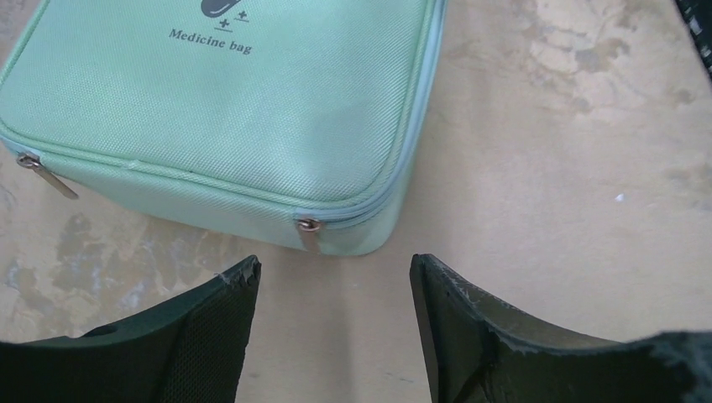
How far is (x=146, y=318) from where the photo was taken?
0.087 metres

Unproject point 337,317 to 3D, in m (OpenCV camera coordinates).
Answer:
(-0.017, 0.078, 0.249)

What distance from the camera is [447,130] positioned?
289 mm

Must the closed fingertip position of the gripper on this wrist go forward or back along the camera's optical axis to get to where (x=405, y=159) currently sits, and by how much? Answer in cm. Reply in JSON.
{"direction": "forward", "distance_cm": 3.8}

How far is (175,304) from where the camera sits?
0.321 ft

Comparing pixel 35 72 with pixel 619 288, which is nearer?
pixel 35 72

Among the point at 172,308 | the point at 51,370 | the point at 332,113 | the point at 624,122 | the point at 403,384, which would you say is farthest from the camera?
the point at 624,122

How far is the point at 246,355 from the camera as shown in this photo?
245 millimetres

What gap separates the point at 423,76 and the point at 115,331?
17.8 centimetres

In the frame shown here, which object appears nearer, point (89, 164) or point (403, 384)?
point (89, 164)

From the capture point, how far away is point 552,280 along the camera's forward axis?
0.813 ft

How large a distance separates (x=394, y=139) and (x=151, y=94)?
0.140 meters

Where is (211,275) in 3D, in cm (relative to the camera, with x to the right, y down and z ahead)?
(-11.0, 5.2, 26.4)

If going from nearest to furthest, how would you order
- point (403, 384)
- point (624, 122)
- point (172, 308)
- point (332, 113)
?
point (172, 308)
point (332, 113)
point (403, 384)
point (624, 122)

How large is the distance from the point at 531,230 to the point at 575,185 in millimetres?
51

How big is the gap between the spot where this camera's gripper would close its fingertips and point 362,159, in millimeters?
62

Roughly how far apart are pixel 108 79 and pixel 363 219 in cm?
17.0

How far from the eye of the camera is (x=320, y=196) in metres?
0.181

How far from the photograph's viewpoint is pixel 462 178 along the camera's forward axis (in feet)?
0.903

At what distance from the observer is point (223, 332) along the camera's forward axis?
0.374 feet

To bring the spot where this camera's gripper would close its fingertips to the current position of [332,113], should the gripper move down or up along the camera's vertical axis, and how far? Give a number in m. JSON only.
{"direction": "up", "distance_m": 0.074}

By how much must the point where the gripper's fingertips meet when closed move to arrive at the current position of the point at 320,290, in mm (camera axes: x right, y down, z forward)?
(-21, 35, 107)

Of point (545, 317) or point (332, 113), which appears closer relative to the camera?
point (332, 113)

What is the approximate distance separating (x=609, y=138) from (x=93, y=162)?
353 millimetres

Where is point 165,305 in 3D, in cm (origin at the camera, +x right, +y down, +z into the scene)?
(-5.2, 2.7, 9.6)

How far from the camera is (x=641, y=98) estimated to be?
28.7 centimetres

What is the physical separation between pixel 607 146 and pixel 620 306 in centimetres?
12.0
